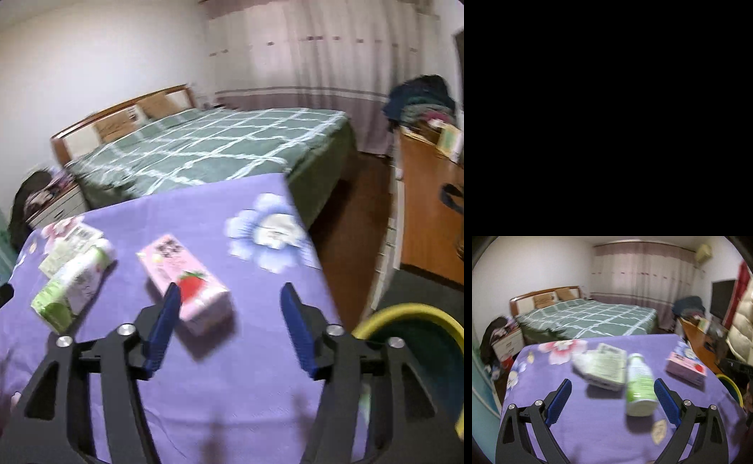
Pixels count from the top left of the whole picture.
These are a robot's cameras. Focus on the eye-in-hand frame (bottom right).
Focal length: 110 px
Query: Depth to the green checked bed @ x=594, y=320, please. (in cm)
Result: 116.2
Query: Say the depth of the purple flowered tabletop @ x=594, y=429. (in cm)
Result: 14.3
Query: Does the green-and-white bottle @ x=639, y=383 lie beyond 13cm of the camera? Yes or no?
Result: Yes.
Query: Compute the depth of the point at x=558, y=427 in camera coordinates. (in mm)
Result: 135
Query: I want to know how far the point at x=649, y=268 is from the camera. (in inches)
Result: 81.4
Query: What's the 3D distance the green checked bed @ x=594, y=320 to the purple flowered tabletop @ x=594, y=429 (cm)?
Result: 113.6
